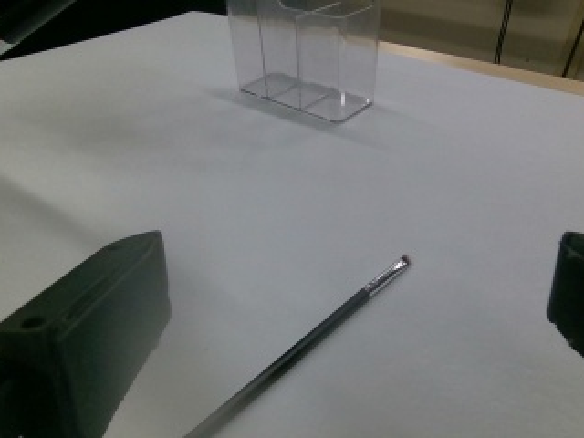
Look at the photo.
Input: Figure out the depth difference between point (170, 274) and the closer point (285, 404)
Output: Point (170, 274) is farther by 2.3 inches.
Input: What's the distance from my viewpoint to point (553, 161)?
Output: That's 10.8 inches.
Input: In the actual world, point (285, 404) is how far from point (150, 154)?
Output: The distance is about 8.9 inches.
